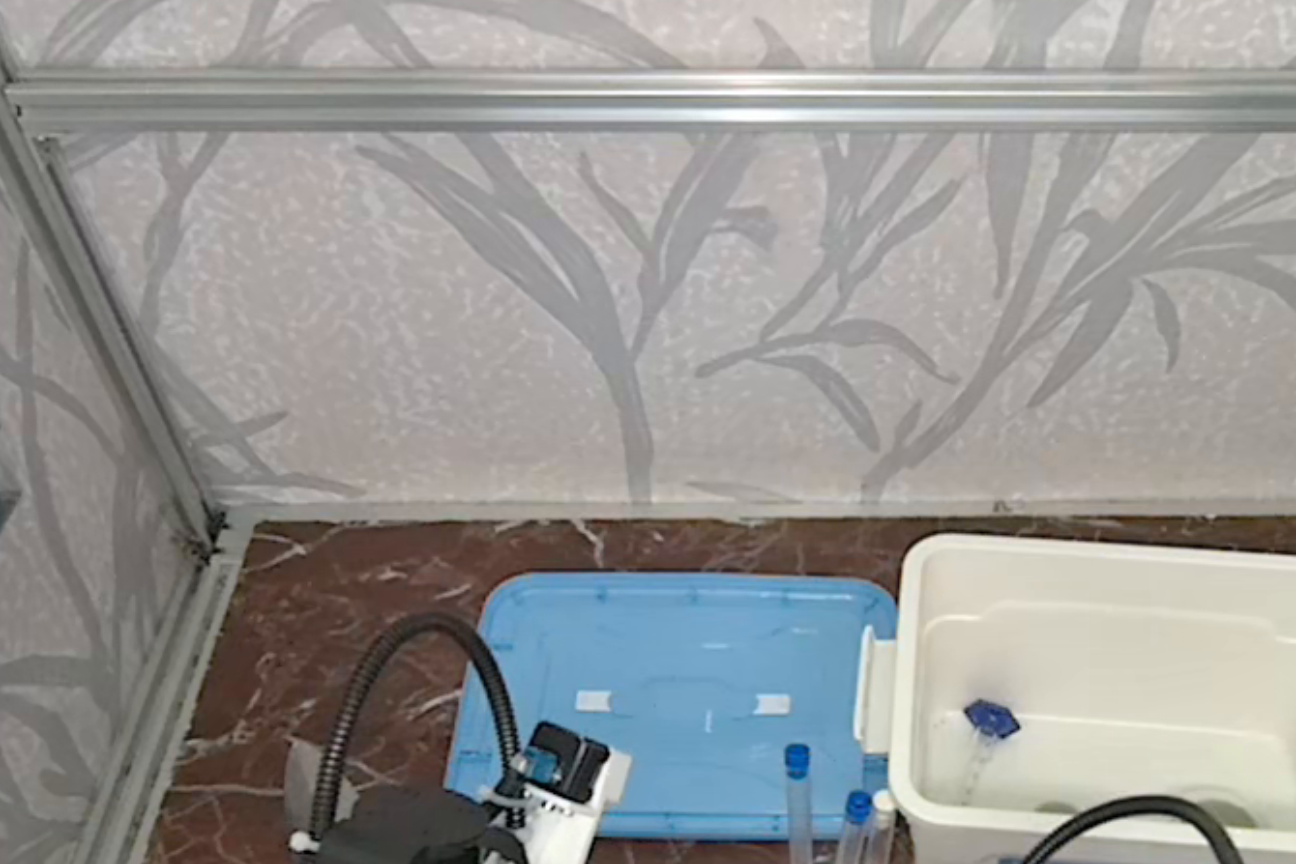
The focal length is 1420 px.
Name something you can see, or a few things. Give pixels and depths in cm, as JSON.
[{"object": "white plastic storage bin", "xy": [1020, 683], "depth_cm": 108.7}, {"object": "metal garden trowel", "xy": [302, 756], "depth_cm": 110.8}, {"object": "blue plastic bin lid", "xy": [706, 685], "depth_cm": 112.0}]
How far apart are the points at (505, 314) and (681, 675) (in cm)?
32.1
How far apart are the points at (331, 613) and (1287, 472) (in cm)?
84.1
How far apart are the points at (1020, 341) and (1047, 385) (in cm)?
5.8
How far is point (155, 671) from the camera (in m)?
1.20
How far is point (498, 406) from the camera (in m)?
1.21
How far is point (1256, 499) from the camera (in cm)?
130.7
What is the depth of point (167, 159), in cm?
102.3
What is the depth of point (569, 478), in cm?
127.2
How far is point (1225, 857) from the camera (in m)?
0.65
